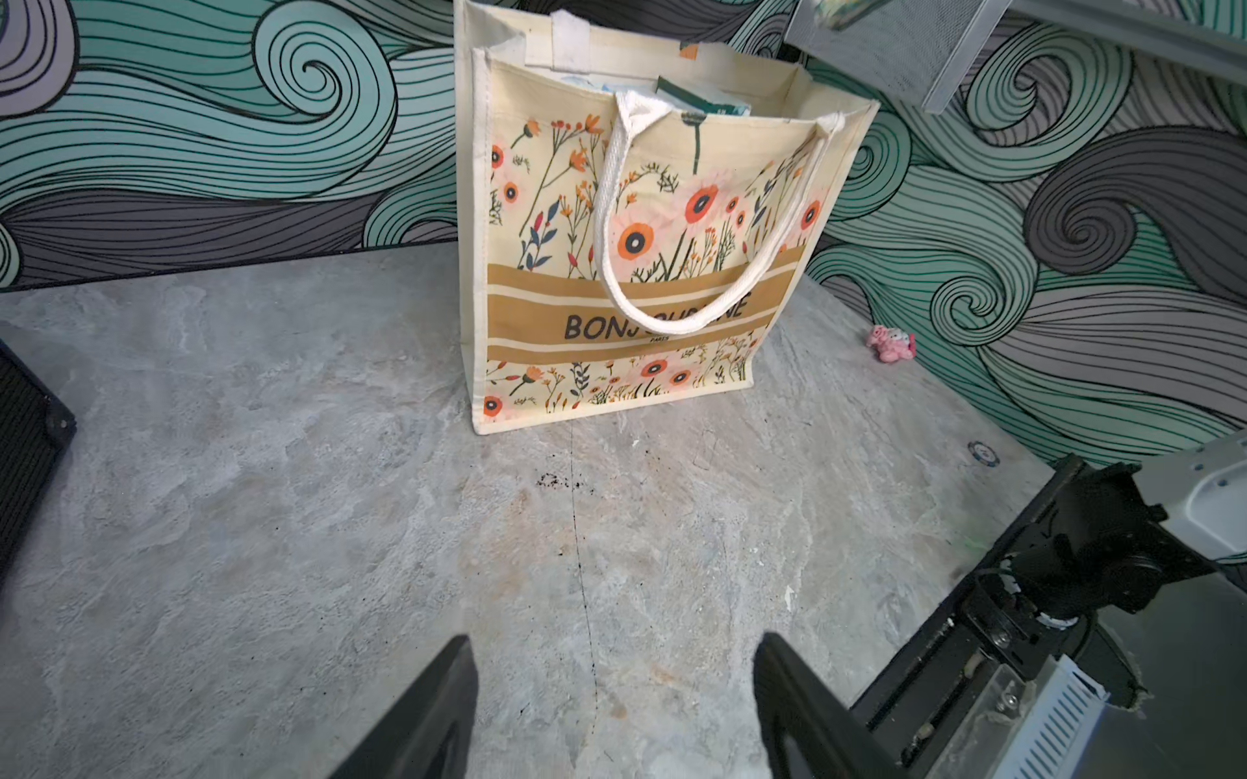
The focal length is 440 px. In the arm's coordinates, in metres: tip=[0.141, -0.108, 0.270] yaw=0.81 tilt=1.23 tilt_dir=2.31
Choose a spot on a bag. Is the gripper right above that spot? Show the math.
Bag: pixel (541, 303)
Spot straight below the gripper: (532, 772)
Gap right in the image ~ -0.037 m, after correcting for the viewing angle (in raw pixels, the point is right of the landing spot)
Gap up in the image ~ 0.274 m
Image right, in the arm's axes = (cos(yaw), sin(yaw)) = (cos(0.81), sin(0.81)) = (0.689, 0.724)
Image up, in the arm's axes = (-sin(yaw), cos(yaw)) = (-0.724, 0.689)
Move = gap right * image right + gap up * image up = -0.037 * (0.689, 0.724) + 0.274 * (-0.724, 0.689) = (-0.224, 0.162) m
Goal = tip + move = (0.141, -0.108) + (-0.224, 0.162) = (-0.083, 0.054) m
Length of the move = sqrt((-0.224)**2 + 0.162**2) = 0.276 m
Lined up (within 0.02 m)? 0.276 >= 0.02, so no
